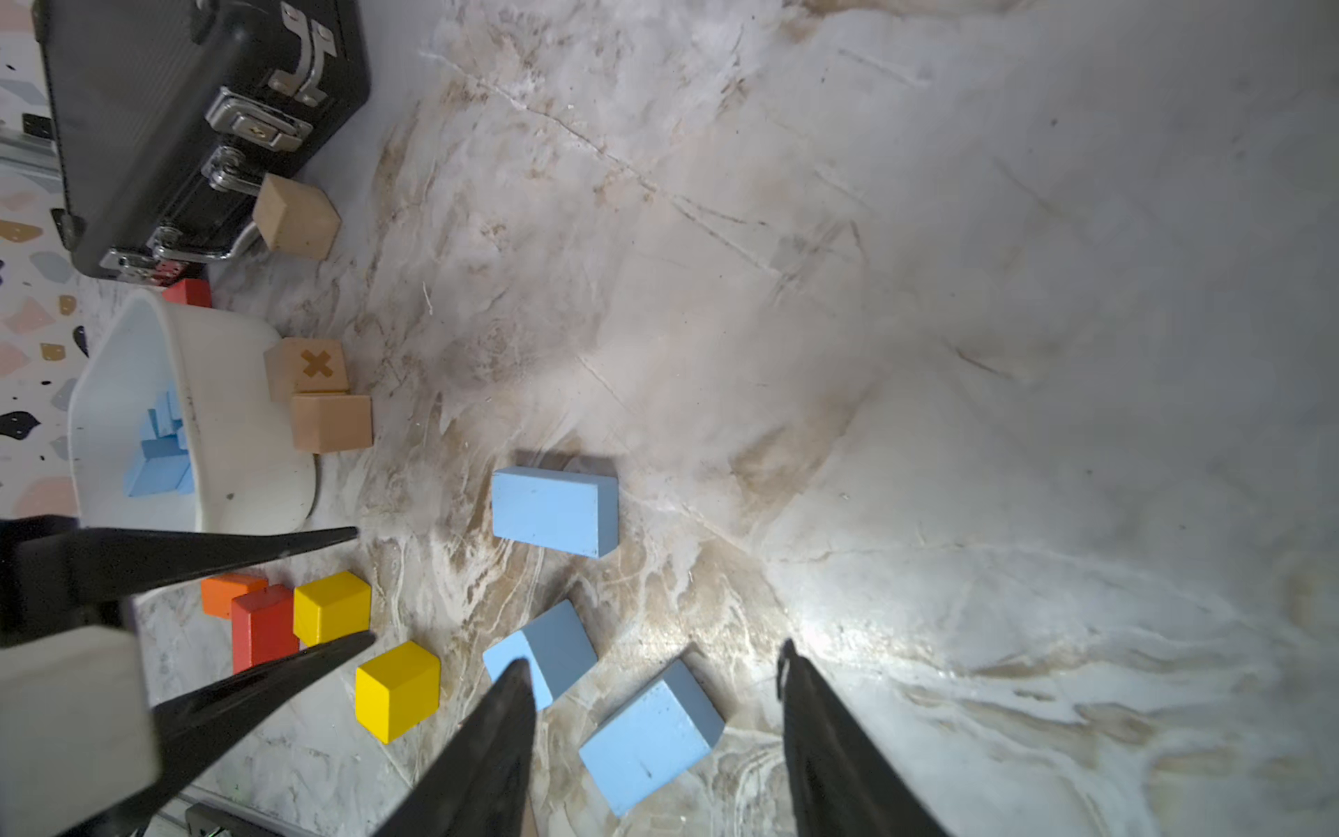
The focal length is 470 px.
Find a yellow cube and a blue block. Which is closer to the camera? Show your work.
Yellow cube: at (397, 684), depth ≈ 24.4 cm
Blue block: at (555, 510), depth ≈ 19.7 cm
Compare the depths: 19.7 < 24.4
Closer to the camera: blue block
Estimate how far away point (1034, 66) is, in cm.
12.6
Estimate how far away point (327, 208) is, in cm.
28.3
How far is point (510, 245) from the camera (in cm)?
22.1
